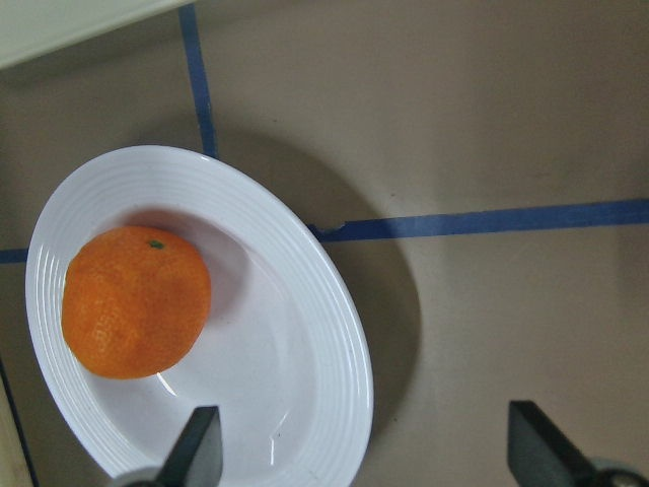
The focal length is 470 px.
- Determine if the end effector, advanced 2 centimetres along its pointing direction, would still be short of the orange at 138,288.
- Yes.
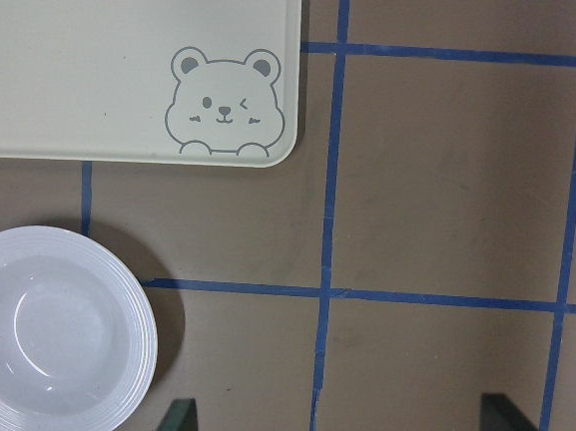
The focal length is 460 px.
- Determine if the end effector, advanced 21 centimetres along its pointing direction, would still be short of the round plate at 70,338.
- Yes.
